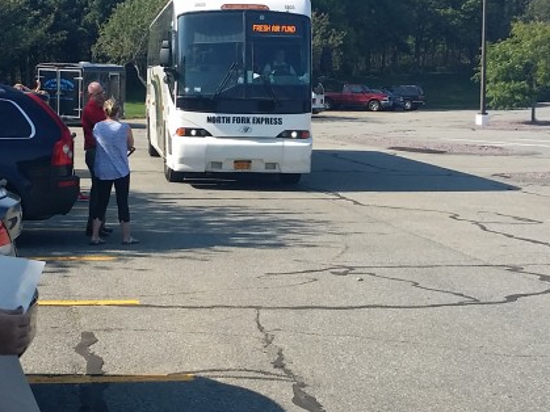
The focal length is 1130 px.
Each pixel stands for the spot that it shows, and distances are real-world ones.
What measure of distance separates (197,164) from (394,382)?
40.7 ft

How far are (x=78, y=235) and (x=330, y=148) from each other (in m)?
18.6

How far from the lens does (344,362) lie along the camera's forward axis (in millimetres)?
7514

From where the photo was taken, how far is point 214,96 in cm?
1945

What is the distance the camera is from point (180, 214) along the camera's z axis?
1582 centimetres

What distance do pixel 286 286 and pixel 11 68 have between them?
5148 centimetres

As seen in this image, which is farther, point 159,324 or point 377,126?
point 377,126

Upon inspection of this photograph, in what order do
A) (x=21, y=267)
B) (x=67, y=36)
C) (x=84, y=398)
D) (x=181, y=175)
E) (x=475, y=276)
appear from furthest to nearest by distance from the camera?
(x=67, y=36) → (x=181, y=175) → (x=475, y=276) → (x=84, y=398) → (x=21, y=267)

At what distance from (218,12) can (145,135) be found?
19593mm

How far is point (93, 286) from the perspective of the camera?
396 inches

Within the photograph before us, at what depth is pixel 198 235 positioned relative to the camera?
13.7 meters

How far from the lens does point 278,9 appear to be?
20089mm

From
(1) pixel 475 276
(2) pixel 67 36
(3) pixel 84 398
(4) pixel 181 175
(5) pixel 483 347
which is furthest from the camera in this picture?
(2) pixel 67 36

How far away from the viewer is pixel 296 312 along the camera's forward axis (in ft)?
29.9

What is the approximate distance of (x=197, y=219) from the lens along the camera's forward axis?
15.2 metres

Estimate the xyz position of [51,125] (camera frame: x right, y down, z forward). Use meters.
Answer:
(-2.41, -0.88, 12.12)

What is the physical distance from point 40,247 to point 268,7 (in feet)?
29.7

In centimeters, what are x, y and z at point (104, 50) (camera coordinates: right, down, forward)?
(-992, -906, 6553)

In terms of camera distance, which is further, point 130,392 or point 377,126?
point 377,126

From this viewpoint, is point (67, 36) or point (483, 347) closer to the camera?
point (483, 347)

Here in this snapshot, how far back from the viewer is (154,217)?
1546cm

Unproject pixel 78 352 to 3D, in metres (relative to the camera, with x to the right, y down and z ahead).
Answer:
(-1.33, 0.99, 7.55)

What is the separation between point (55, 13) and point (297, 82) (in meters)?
53.9
